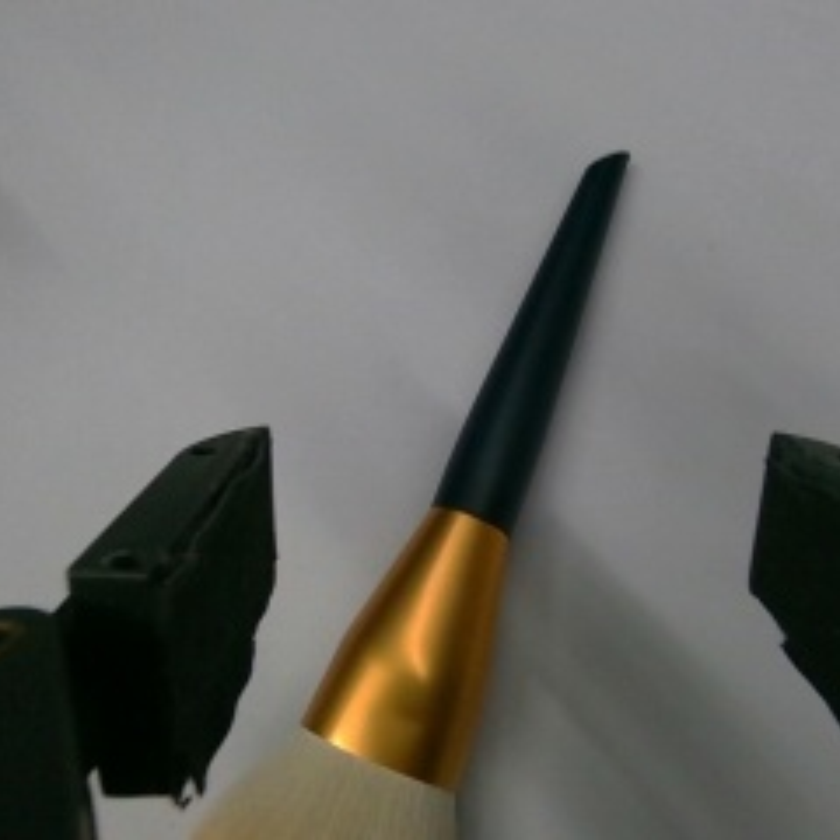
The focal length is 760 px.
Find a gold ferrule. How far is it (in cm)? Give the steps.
Pixel: (397, 701)
Edge pixels: (376, 762), (476, 520)
Size in the image = √((476 − 376)² + (762 − 520)²) = 262 px
Physical size ≈ 4.5 cm
Depth = focal length × physical size ÷ size in the image = 760 × 4.5 ÷ 262 = 13.1 cm
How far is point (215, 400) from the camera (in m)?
0.183
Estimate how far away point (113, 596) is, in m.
0.065
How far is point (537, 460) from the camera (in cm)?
15.7
